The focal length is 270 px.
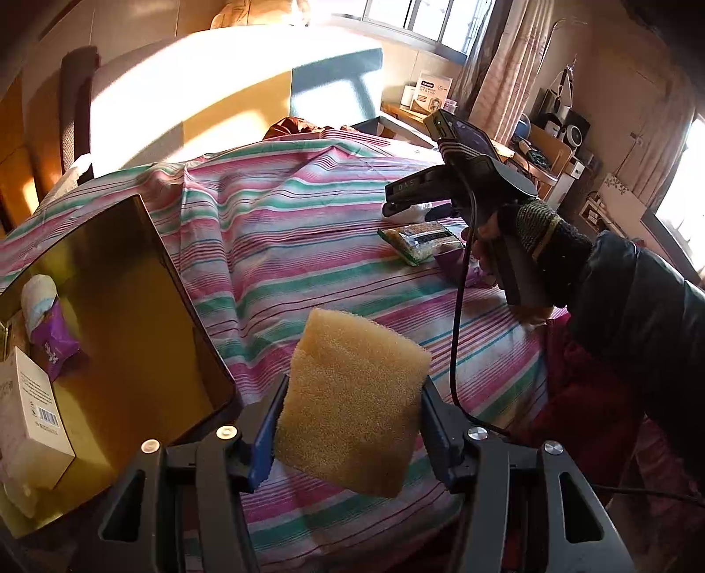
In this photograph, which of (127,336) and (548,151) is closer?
(127,336)

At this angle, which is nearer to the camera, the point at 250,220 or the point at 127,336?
the point at 127,336

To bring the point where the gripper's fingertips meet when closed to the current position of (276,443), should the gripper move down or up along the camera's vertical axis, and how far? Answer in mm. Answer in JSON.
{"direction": "down", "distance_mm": 20}

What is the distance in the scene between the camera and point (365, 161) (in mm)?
468

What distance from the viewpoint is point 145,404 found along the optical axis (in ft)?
0.489

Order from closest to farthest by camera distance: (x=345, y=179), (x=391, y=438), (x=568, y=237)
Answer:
(x=391, y=438) → (x=568, y=237) → (x=345, y=179)

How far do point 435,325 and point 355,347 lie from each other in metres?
0.151

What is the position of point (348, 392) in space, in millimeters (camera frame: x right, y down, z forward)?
(-1, 33, 104)

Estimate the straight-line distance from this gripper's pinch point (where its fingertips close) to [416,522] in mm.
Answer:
117

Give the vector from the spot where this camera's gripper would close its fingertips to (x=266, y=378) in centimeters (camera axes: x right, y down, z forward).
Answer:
(-6.0, 1.6, 5.4)

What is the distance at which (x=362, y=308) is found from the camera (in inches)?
9.39

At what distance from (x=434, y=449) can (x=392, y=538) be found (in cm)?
11.2

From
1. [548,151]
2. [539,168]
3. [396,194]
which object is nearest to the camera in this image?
[396,194]

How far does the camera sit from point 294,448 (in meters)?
0.096

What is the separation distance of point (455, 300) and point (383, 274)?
8.2cm

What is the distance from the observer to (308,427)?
98 mm

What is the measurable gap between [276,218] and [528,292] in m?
0.275

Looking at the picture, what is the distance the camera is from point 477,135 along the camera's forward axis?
0.744ft

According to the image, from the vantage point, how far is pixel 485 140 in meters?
0.231

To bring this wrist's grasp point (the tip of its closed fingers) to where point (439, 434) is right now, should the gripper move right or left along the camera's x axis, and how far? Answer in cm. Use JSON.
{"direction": "right", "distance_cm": 2.8}

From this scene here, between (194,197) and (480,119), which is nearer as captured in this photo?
(194,197)

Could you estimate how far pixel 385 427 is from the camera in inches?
3.90

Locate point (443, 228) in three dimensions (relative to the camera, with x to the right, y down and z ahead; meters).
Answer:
(0.120, -0.102, 0.323)

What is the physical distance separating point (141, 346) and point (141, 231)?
0.529 ft

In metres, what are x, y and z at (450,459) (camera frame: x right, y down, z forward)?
(0.029, 0.043, 0.065)

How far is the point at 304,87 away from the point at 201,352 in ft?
3.186

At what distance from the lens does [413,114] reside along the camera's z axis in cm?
96.7
